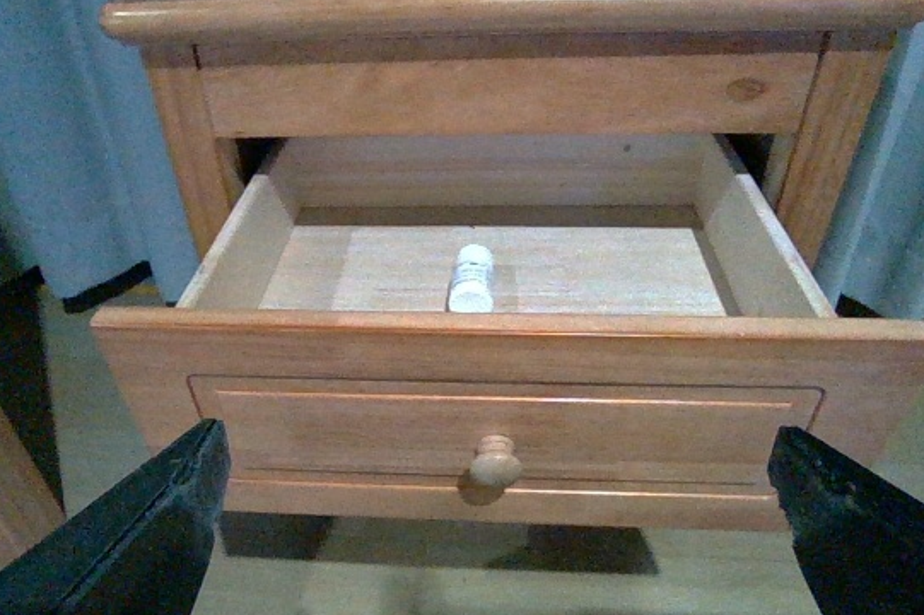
<question>The pulled-out drawer at pixel [521, 335] sideways from the fingers: how far (mm)? A rough figure will do.</question>
<answer>right 27 mm</answer>
<question>The medicine bottle at pixel [470, 277] is how far from the camera (mm)? A rough figure will do.</question>
<answer>approx. 421 mm</answer>
<question>find the forward offset of the pulled-out drawer at pixel [521, 335] from the fingertips along the gripper's pointing direction
Report lengths in mm. A rough figure will do.</question>
<answer>approx. 159 mm</answer>
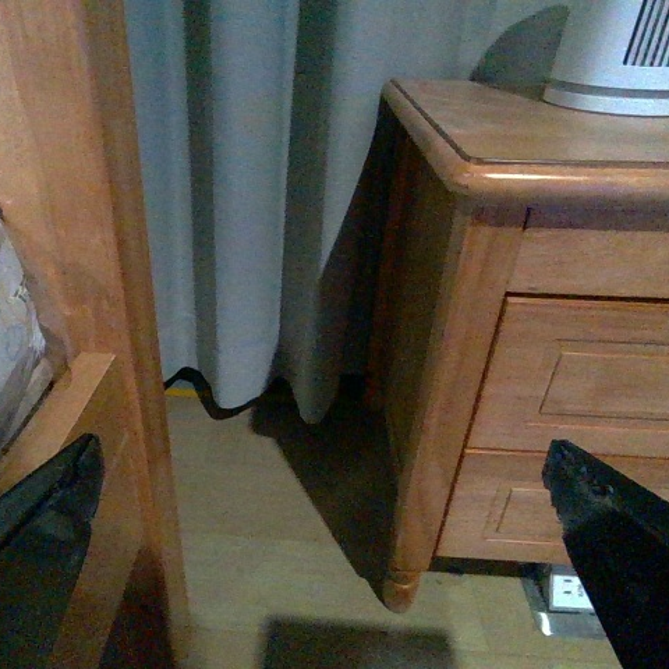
<question>The nightstand at pixel [481, 155] sideways from the fingers: how far (mm)? A rough figure will do.</question>
<answer>right 120 mm</answer>
<question>The nightstand at pixel [481, 155] is how far from the camera (mm)? A rough figure will do.</question>
<answer>approx. 338 mm</answer>
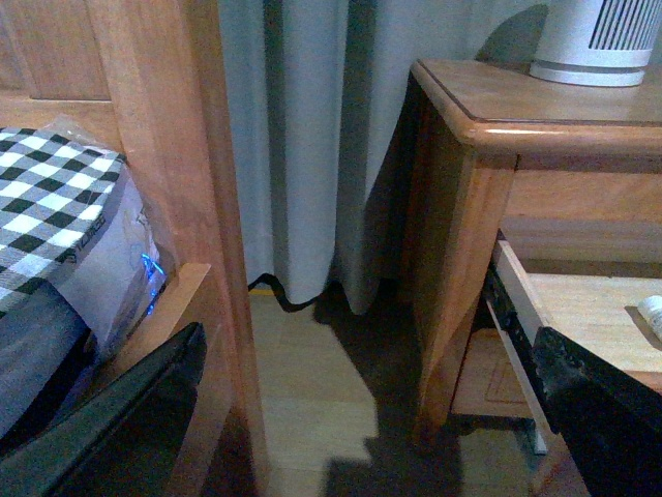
<question>The checked cloth at pixel [52, 197] sideways from the fingers: how far (mm)? A rough figure will do.</question>
<answer>left 162 mm</answer>
<question>The bottle at pixel [652, 317] is how far from the camera (mm)? A rough figure will do.</question>
<answer>approx. 358 mm</answer>
